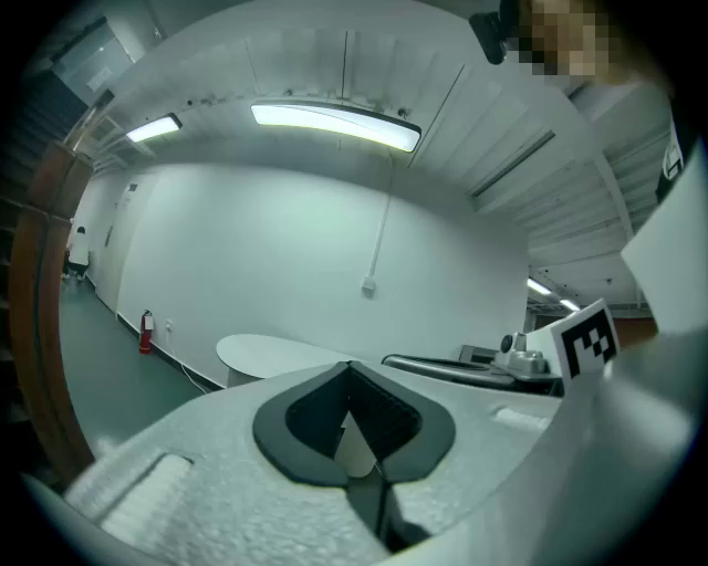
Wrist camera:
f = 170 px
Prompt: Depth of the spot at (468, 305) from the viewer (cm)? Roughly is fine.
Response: 139 cm

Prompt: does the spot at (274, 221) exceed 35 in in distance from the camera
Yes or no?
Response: yes

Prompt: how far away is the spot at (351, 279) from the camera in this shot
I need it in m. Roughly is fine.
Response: 1.32 m

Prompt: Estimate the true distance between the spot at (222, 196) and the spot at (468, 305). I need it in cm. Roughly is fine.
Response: 260 cm

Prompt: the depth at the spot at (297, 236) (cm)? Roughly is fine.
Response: 132 cm

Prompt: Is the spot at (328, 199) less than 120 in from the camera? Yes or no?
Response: yes

